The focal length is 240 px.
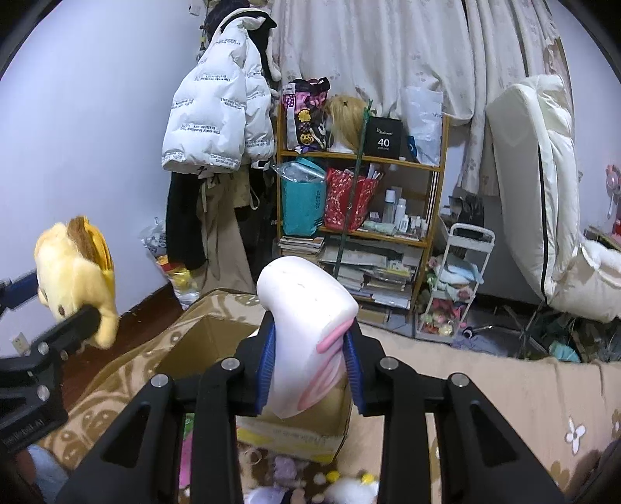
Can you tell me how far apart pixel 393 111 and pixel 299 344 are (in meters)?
1.076

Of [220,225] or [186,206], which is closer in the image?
[186,206]

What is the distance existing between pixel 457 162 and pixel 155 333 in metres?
1.757

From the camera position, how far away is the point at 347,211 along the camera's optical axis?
35.89 inches

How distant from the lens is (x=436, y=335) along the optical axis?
932 mm

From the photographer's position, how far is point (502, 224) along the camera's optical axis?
94.4 centimetres

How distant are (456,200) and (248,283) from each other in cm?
100.9

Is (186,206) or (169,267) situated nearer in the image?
(186,206)

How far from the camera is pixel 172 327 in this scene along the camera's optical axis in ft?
1.584

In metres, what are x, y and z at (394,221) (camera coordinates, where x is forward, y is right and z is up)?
(1.029, 0.384, 0.160)

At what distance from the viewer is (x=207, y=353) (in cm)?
35.8

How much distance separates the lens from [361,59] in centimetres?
83.7

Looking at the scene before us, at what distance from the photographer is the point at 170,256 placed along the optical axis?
3.180 feet

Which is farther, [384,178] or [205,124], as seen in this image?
[384,178]

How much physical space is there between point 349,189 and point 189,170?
61.6cm

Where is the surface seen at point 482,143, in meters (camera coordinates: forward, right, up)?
(0.778, 0.781, 0.515)

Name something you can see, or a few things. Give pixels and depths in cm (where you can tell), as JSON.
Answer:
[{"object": "box", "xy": [194, 340], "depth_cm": 32.2}, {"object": "yellow plush", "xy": [74, 271]}]

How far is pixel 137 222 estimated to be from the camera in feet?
3.023
